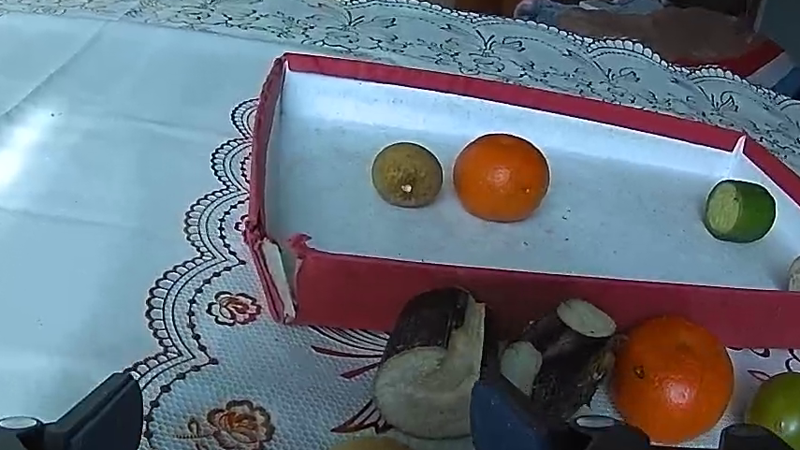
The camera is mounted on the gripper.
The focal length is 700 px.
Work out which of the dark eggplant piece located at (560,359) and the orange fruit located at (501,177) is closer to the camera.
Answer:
The dark eggplant piece is in front.
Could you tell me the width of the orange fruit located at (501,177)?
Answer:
I'd say 4.4 cm.
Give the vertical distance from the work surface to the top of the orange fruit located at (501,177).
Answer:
Its top is 3.5 cm up.
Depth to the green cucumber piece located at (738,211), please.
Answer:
It's about 31.6 cm away.
